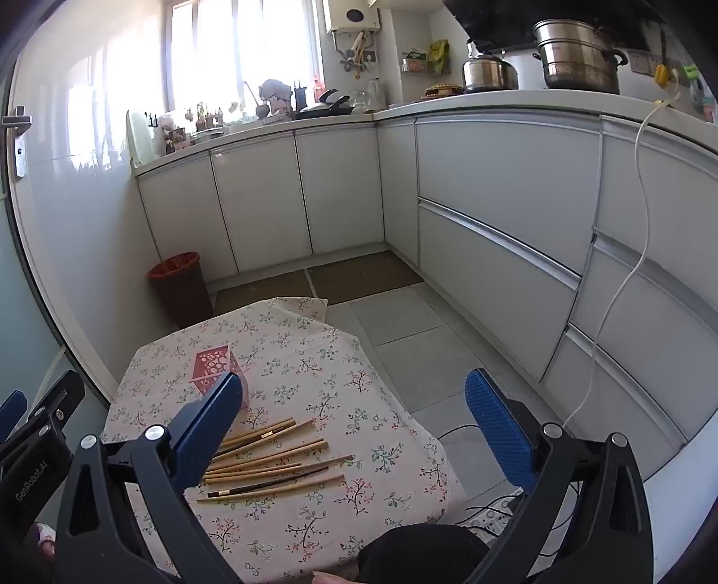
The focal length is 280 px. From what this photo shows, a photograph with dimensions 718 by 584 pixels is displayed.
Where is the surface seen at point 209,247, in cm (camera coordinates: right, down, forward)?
(-72.6, -24.6, 123.9)

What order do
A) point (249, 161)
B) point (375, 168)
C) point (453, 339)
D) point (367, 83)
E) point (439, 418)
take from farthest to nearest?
point (367, 83)
point (375, 168)
point (249, 161)
point (453, 339)
point (439, 418)

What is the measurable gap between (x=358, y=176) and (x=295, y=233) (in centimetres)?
42.3

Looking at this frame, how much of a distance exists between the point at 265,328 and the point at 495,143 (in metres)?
0.741

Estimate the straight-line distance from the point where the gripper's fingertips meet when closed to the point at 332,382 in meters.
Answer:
0.386

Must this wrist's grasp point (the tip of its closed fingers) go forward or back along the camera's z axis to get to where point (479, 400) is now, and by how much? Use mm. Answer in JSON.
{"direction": "back", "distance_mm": 28}

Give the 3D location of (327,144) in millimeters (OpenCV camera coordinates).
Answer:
(-124, -717, 1165)

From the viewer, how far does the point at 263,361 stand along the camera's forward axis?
0.557 metres

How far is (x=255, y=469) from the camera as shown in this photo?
1.129 ft

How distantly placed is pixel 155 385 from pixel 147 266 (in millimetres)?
802

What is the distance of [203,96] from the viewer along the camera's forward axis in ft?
4.233

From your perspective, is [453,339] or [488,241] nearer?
[488,241]

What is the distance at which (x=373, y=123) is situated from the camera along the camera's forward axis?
116.3 centimetres

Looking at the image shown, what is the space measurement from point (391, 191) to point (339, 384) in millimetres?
1032

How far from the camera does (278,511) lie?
0.288 metres

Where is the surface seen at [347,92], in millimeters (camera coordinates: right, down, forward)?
(-45, -1296, 1411)

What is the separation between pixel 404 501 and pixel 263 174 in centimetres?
129.6

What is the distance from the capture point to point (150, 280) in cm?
102.5

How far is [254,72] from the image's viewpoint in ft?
4.336

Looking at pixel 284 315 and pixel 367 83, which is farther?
pixel 367 83

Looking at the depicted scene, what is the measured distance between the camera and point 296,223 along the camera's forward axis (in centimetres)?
132.5

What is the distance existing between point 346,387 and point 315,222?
3.408ft

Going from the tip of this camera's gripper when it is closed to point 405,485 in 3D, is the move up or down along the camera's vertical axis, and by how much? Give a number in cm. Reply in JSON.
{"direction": "down", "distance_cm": 22.5}

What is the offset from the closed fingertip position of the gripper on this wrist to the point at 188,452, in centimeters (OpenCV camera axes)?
(-5.4, 1.3, -6.3)

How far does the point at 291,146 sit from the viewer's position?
1122 mm

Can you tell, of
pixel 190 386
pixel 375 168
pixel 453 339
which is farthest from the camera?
pixel 375 168

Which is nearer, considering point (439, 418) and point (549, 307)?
point (549, 307)
